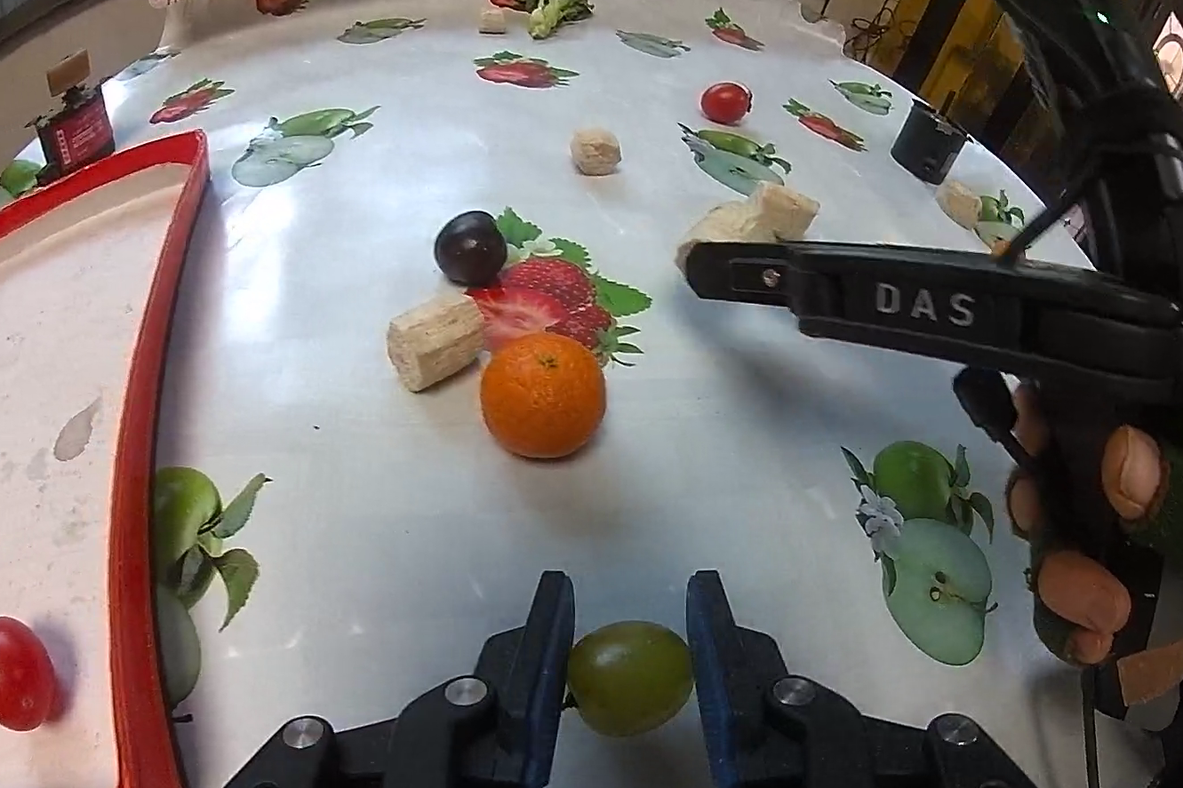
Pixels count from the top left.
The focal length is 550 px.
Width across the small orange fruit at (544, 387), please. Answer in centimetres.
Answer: 3.4 cm
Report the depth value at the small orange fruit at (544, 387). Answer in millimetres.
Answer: 141 mm
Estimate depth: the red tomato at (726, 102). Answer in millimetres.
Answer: 325 mm
